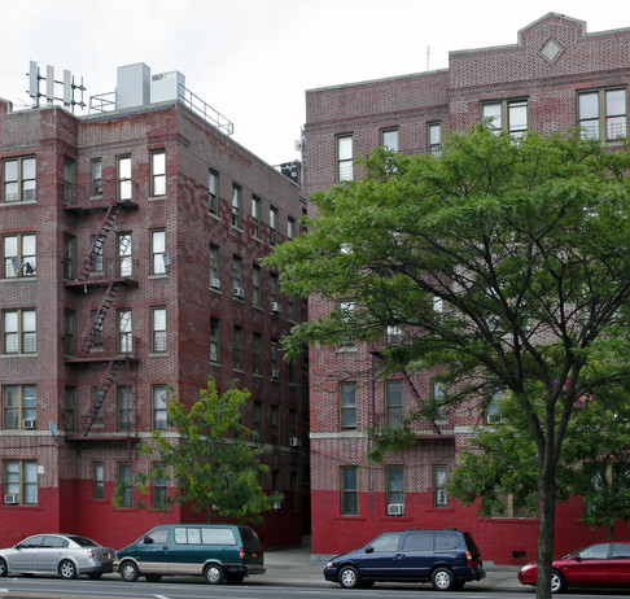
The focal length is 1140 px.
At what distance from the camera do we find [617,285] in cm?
1984

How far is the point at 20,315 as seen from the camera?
45.2m

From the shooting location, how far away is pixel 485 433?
32913 mm

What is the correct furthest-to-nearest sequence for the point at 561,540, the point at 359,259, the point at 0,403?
the point at 0,403, the point at 561,540, the point at 359,259

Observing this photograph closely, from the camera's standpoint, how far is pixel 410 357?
21247 millimetres

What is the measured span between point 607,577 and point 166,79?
29.4 meters

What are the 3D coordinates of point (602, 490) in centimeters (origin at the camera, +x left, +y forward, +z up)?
(-786, 3136, -523)

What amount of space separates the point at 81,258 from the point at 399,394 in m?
14.2

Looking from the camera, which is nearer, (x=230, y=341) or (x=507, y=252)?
(x=507, y=252)

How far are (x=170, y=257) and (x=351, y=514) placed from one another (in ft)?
39.7

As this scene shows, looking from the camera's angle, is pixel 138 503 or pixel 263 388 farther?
pixel 263 388

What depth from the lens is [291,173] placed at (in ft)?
205

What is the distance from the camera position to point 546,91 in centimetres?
3900

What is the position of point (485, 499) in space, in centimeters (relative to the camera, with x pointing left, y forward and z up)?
(-488, 3273, -573)

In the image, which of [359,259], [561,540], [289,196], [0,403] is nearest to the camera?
[359,259]

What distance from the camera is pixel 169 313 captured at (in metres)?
44.4

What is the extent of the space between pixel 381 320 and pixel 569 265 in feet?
11.3

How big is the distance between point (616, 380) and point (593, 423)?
10103mm

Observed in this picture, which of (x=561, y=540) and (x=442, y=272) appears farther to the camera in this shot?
(x=561, y=540)

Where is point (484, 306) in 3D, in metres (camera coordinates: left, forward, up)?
(-3.00, 20.23, -0.13)

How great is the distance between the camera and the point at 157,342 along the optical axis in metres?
44.6

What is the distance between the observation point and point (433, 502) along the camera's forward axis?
40342 millimetres

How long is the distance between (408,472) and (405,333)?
19.6 meters
